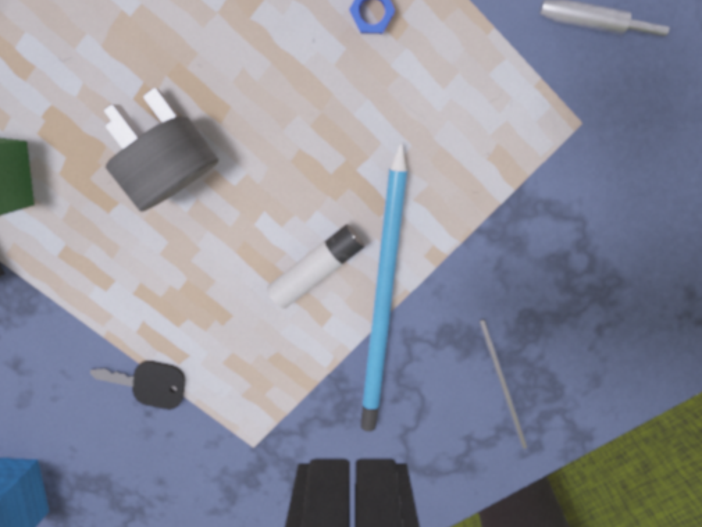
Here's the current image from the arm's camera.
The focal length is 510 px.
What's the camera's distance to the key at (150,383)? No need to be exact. I'd say 274 millimetres.
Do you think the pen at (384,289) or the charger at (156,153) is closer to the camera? Looks like the charger.
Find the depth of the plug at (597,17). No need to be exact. Looks like 208 millimetres.
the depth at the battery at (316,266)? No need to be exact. The battery at (316,266) sits about 239 millimetres away.
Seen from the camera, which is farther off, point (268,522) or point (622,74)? Point (268,522) is further.
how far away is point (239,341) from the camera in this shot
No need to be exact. It's 268 millimetres away.
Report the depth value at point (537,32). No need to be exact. Approximately 218 millimetres.
